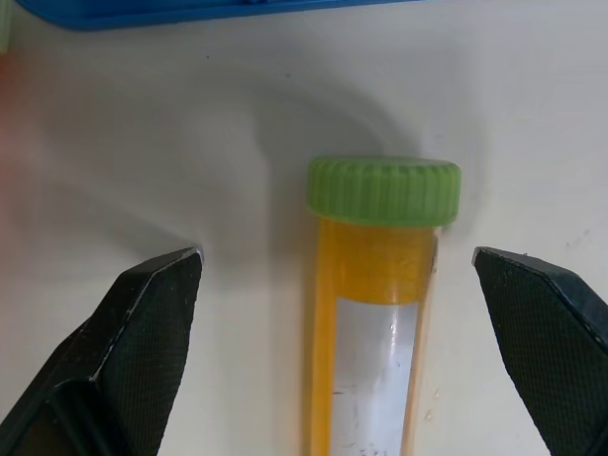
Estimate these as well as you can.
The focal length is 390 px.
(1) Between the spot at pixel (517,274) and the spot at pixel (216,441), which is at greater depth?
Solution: The spot at pixel (216,441)
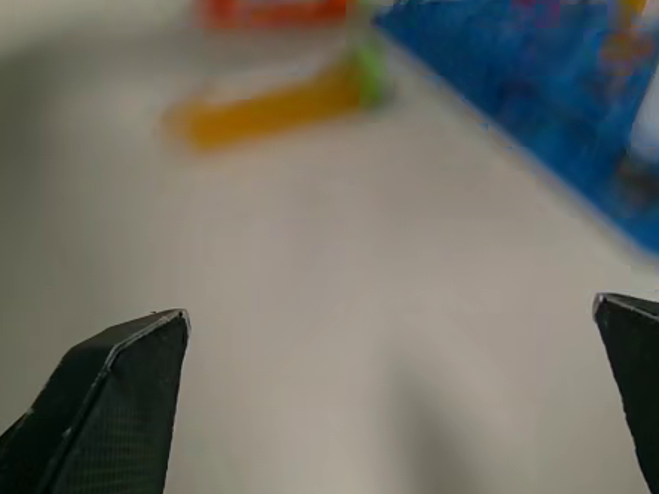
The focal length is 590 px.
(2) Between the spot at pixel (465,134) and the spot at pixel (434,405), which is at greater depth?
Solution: The spot at pixel (465,134)
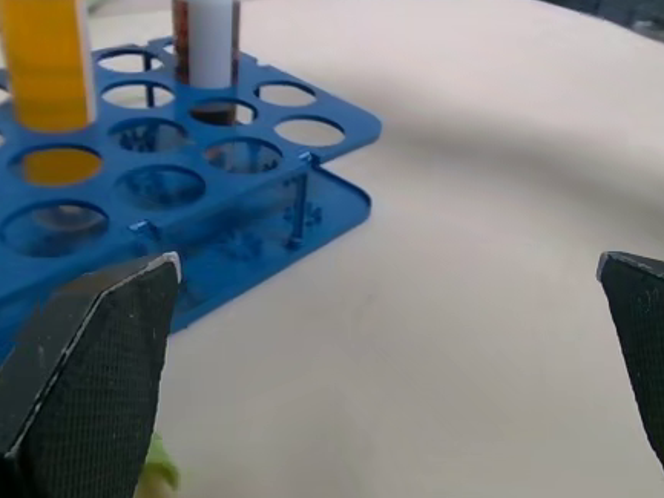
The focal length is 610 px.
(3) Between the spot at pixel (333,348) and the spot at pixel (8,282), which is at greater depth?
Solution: The spot at pixel (333,348)
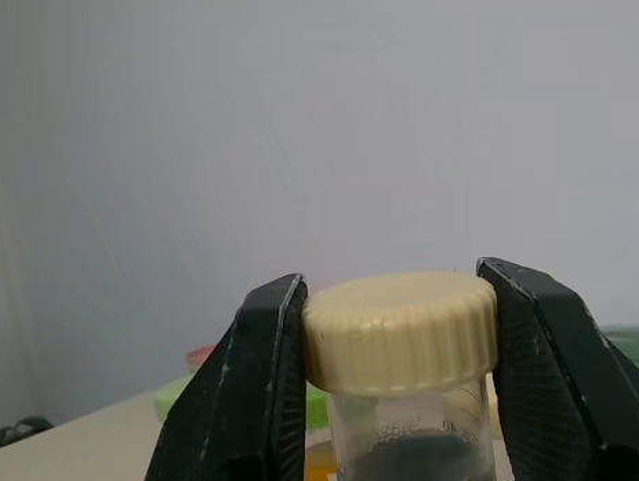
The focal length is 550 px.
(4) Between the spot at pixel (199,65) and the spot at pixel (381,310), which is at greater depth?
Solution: The spot at pixel (199,65)
